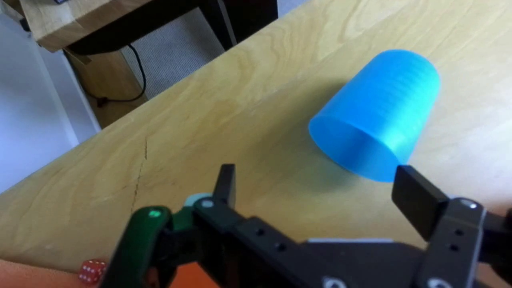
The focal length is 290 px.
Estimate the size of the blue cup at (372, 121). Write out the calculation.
Real size: about 10.3 cm
Edge pixels: (340, 165), (422, 56)
Apparent size = sqrt((422 - 340)^2 + (165 - 56)^2) = 136 px
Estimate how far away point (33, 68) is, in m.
1.010
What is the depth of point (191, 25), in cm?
122.5
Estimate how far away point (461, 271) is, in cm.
7.3
